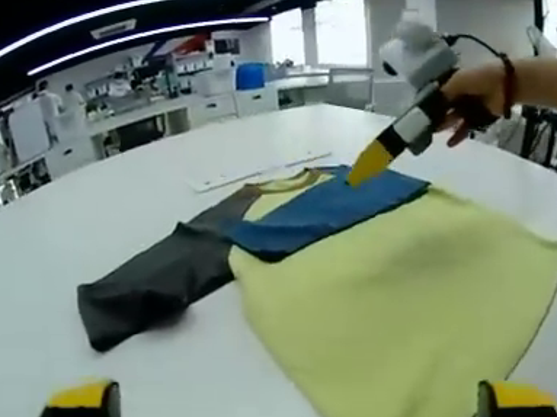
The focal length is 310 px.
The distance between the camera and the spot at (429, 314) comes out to 23.1 centimeters.
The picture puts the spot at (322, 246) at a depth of 34.2 centimeters.
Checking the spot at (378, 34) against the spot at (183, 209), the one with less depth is the spot at (183, 209).
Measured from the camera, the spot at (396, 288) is 26.7 centimeters away.
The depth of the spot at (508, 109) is 23.3 centimeters.
